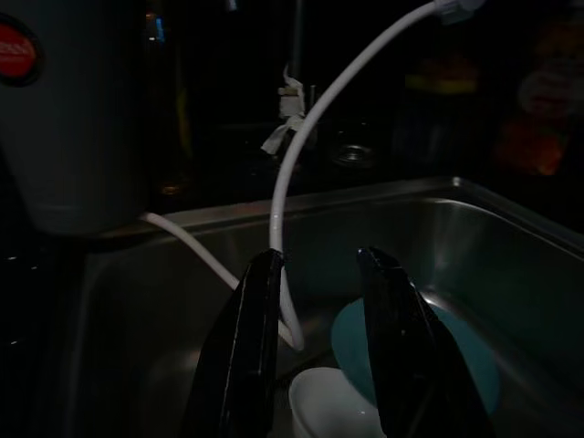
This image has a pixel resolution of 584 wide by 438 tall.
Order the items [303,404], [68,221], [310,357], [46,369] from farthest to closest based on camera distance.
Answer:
[310,357] → [303,404] → [68,221] → [46,369]

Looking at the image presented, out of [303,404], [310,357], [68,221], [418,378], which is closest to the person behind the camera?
[418,378]

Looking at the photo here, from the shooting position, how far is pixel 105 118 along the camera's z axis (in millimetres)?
320

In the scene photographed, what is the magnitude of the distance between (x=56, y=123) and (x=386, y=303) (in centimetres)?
31.3

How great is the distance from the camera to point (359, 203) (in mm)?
498

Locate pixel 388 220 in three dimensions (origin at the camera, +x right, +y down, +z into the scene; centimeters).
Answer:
(13.0, 0.6, 52.0)

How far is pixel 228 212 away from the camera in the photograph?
0.45 metres

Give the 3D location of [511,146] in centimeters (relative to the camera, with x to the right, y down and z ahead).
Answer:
(31.7, -10.1, 55.2)

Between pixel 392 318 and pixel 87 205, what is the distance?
1.105 ft

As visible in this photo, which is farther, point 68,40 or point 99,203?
point 99,203

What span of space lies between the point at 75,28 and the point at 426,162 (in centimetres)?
47.0

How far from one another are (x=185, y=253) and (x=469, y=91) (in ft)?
1.45

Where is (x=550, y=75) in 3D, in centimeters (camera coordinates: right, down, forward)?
(33.8, -18.4, 49.9)

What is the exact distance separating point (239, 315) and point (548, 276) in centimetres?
49.4

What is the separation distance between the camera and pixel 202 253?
416 mm

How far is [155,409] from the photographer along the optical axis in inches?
16.16

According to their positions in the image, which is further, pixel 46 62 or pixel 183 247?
pixel 183 247

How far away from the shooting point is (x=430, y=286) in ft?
1.91

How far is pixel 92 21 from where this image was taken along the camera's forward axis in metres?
0.28

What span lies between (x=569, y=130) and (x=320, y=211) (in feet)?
1.18

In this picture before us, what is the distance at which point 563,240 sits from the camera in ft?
1.46

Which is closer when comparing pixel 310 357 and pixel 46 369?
pixel 46 369

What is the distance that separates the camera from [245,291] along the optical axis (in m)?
0.08
